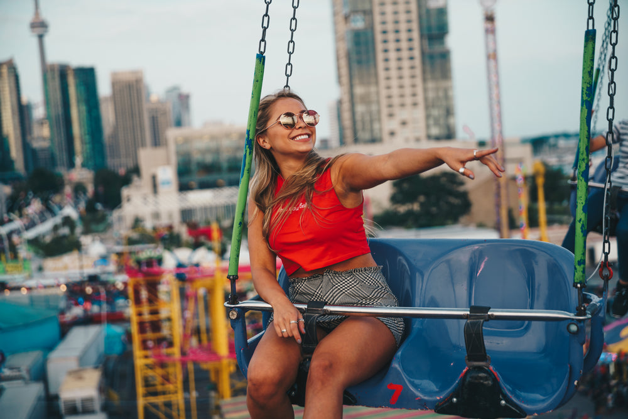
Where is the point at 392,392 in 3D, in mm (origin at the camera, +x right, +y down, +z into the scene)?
(322, 752, 2406)

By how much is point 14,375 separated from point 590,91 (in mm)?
16184

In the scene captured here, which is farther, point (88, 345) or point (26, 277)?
point (26, 277)

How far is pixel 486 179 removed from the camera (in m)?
60.8

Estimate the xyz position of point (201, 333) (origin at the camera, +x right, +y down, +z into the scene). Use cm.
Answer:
(-402, 444, 2100)

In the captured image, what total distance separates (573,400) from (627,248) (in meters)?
11.5

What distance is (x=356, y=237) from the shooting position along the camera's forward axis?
2.61 metres

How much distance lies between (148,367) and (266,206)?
1587 centimetres

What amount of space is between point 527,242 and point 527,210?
48.7 meters

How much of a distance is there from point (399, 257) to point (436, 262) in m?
0.18

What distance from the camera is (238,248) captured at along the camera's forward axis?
257cm

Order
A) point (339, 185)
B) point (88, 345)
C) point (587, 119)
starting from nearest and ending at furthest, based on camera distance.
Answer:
point (587, 119)
point (339, 185)
point (88, 345)

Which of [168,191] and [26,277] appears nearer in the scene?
[26,277]

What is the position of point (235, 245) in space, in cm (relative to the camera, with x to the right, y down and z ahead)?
(-34, 16, 256)

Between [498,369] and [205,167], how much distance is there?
78421mm

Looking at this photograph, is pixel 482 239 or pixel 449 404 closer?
pixel 449 404

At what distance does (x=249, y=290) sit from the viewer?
23938 millimetres

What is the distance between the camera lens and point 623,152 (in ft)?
11.1

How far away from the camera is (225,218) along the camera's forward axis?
65125 millimetres

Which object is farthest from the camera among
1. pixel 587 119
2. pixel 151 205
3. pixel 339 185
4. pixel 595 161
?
pixel 151 205

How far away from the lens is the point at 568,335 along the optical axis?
2449 millimetres

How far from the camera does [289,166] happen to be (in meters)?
2.78

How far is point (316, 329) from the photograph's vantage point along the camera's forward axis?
2463 millimetres
